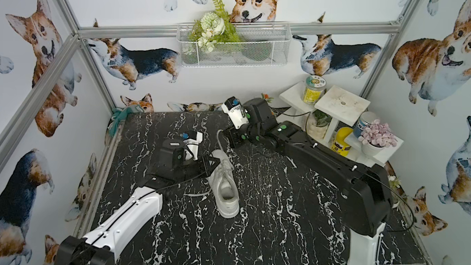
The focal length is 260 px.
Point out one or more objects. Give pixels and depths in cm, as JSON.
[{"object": "white sneaker", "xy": [223, 180], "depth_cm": 89.9}, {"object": "white green artificial flowers", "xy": [214, 26], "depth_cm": 79.0}, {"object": "pink flowers white pot", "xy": [378, 135], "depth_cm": 80.4}, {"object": "blue white can", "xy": [366, 119], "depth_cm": 87.2}, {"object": "white wire basket", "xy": [273, 46], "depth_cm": 87.0}, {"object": "teal cloth", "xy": [119, 114], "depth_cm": 120.7}]
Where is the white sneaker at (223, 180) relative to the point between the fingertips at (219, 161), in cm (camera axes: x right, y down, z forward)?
1.1, 7.5, 7.4
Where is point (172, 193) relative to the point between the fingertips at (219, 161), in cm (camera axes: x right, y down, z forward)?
-11.3, 6.0, -18.9
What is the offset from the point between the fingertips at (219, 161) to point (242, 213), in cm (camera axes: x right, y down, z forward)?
7.8, 19.7, 9.1
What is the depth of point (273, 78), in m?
1.132
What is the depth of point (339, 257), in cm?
81.9
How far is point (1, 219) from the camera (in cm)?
62.1
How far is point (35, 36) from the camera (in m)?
0.751
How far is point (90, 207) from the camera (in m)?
0.961
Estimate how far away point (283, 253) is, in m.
0.830
